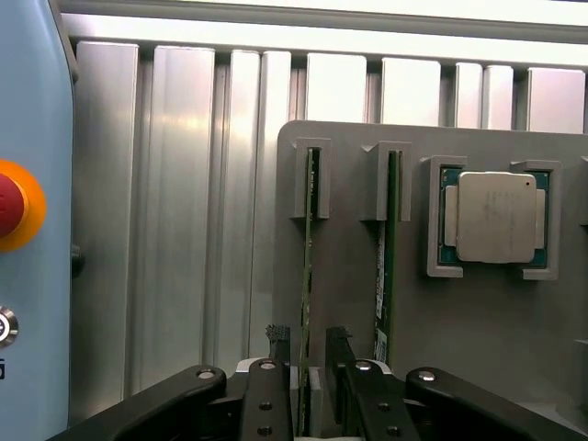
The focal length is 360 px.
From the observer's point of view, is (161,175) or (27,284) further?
(161,175)

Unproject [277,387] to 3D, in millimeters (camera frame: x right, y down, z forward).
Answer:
(-4, 41, 92)

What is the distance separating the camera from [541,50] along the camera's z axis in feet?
0.64

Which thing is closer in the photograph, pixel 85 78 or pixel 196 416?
pixel 196 416

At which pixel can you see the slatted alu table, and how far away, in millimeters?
[184, 184], 187 millimeters

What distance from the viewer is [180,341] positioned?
0.19m

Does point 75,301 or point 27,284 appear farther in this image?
point 75,301

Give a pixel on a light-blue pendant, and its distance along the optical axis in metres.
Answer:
(28, 276), 0.148 metres

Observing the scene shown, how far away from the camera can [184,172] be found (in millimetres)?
187

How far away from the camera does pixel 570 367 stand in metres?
0.19

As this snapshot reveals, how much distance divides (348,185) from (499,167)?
0.258 feet

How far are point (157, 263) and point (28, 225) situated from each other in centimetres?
6.0

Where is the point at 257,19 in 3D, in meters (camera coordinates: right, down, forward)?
(-0.019, -0.108, 0.190)

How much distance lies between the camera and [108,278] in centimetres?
18.5

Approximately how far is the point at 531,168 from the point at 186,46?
0.18 m

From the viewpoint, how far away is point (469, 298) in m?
0.18

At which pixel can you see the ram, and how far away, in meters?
[308, 266], 0.167 meters

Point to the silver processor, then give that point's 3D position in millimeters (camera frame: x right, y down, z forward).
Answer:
(497, 218), at (97, -3, 170)

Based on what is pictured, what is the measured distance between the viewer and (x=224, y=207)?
188 mm

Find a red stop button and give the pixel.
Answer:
(6, 202)

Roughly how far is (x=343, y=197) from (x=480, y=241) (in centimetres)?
6.8

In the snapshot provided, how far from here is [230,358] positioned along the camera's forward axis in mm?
187
